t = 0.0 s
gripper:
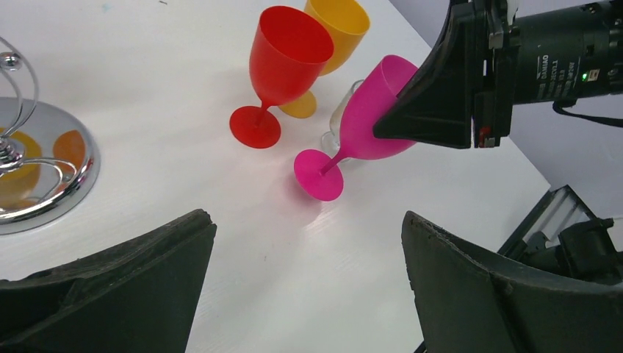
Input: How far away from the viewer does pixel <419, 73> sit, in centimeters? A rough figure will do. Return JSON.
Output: {"result_cm": 24}
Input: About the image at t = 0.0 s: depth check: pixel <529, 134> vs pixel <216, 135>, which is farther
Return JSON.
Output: {"result": "pixel <529, 134>"}
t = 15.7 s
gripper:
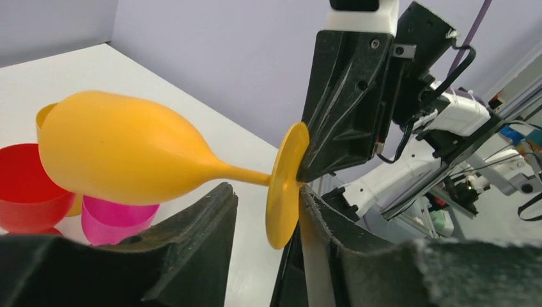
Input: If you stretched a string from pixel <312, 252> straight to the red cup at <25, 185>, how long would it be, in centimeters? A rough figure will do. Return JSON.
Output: {"result_cm": 39}
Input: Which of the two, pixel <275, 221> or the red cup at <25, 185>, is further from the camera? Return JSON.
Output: {"result": "red cup at <25, 185>"}
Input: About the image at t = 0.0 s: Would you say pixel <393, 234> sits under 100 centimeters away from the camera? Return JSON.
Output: {"result": true}
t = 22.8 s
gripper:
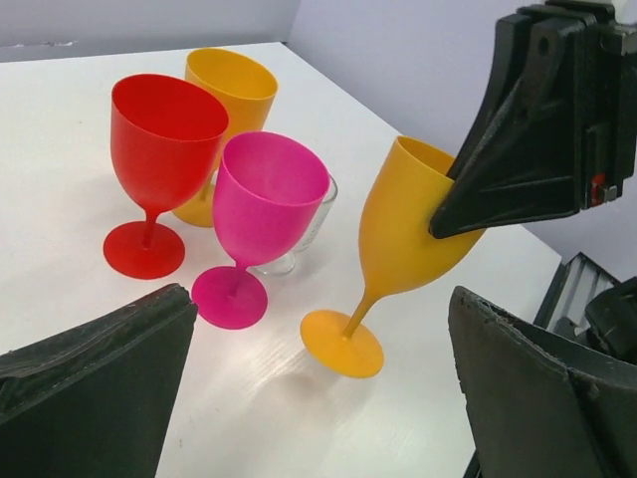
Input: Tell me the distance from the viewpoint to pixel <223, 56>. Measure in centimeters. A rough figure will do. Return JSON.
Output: {"result_cm": 42}
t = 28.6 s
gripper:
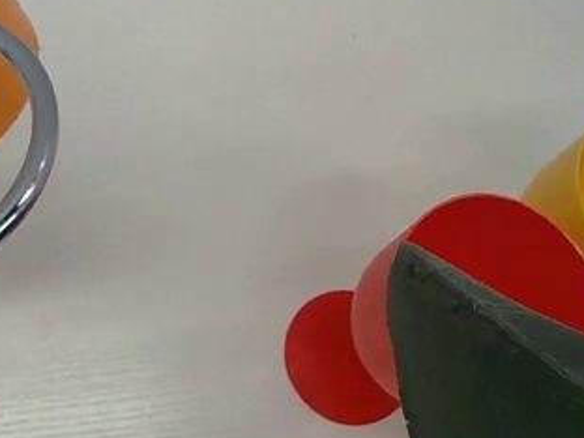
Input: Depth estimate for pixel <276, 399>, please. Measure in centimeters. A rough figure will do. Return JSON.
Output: {"result_cm": 45}
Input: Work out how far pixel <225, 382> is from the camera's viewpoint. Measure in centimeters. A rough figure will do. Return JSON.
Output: {"result_cm": 45}
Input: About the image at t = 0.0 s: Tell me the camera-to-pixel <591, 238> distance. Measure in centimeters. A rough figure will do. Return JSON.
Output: {"result_cm": 43}
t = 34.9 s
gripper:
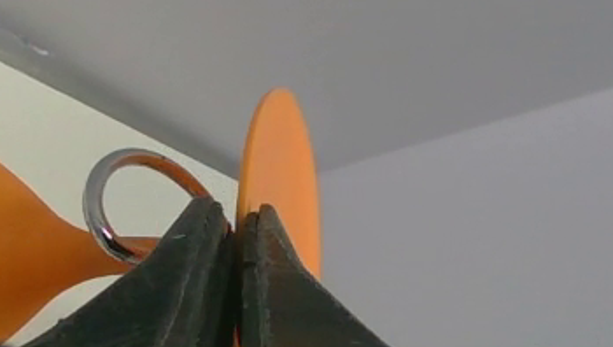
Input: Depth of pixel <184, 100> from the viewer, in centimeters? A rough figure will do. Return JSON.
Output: {"result_cm": 81}
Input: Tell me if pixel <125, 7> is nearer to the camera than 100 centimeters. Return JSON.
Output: {"result": true}
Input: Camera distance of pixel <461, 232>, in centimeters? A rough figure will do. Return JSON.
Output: {"result_cm": 97}
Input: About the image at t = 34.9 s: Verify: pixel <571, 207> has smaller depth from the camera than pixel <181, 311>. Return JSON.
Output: {"result": false}
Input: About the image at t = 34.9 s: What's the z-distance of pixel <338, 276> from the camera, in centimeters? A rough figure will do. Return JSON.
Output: {"result_cm": 102}
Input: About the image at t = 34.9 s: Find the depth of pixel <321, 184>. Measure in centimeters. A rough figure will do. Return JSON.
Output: {"result_cm": 106}
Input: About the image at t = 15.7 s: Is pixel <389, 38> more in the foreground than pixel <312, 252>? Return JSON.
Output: {"result": false}
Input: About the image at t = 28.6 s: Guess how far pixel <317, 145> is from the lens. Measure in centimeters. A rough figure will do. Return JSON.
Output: {"result_cm": 51}
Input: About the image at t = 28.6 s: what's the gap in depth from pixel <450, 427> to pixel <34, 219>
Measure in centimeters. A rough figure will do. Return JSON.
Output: {"result_cm": 33}
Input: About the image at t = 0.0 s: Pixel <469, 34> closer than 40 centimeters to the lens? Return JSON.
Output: {"result": true}
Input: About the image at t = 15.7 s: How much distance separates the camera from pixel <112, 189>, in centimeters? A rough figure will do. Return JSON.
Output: {"result_cm": 18}
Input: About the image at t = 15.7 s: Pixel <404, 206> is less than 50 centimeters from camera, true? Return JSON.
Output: {"result": false}
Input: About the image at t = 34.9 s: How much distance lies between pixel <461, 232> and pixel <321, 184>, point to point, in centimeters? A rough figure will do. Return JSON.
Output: {"result_cm": 21}
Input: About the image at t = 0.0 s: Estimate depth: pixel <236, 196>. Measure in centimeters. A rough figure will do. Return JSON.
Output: {"result_cm": 40}
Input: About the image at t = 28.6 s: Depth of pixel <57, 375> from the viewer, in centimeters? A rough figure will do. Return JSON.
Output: {"result_cm": 43}
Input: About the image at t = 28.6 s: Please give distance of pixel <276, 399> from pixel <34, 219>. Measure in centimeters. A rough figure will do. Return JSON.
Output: {"result_cm": 17}
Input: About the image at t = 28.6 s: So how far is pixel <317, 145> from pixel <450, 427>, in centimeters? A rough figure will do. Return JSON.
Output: {"result_cm": 40}
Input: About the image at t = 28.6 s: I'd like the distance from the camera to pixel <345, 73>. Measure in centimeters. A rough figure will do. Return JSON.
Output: {"result_cm": 53}
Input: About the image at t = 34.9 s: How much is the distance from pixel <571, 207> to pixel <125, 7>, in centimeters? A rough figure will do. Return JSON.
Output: {"result_cm": 58}
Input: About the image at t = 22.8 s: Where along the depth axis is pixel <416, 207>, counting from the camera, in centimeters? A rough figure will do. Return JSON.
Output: {"result_cm": 26}
